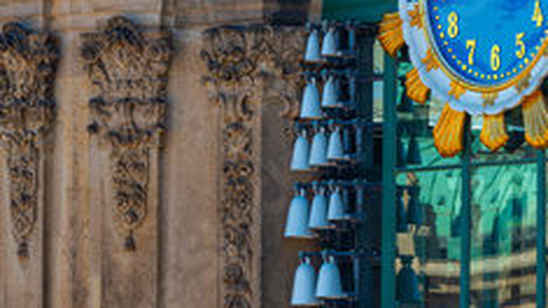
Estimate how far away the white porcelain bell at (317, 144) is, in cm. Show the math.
Endpoints: (319, 126), (318, 166)
Physical span ~ 23.4 cm
Span in the image = sqrt((319 - 318)**2 + (166 - 126)**2) = 40 px
Focal length ~ 3670 px
Depth = focal length * physical span / span in the image = 3670 * 23.4 / 40 = 2146.9 cm
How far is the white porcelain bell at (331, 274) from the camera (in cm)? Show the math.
Endpoints: (329, 254), (329, 299)
Physical span ~ 26.2 cm
Span in the image = 299 - 254 = 45 px
Depth = focal length * physical span / span in the image = 3670 * 26.2 / 45 = 2136.8 cm
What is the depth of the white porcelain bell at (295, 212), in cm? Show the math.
Endpoints: (299, 186), (299, 238)
Physical span ~ 30.4 cm
Span in the image = 238 - 186 = 52 px
Depth = focal length * physical span / span in the image = 3670 * 30.4 / 52 = 2145.5 cm
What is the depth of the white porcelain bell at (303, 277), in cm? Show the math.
Endpoints: (303, 256), (303, 306)
Physical span ~ 29.6 cm
Span in the image = 306 - 256 = 50 px
Depth = focal length * physical span / span in the image = 3670 * 29.6 / 50 = 2172.6 cm
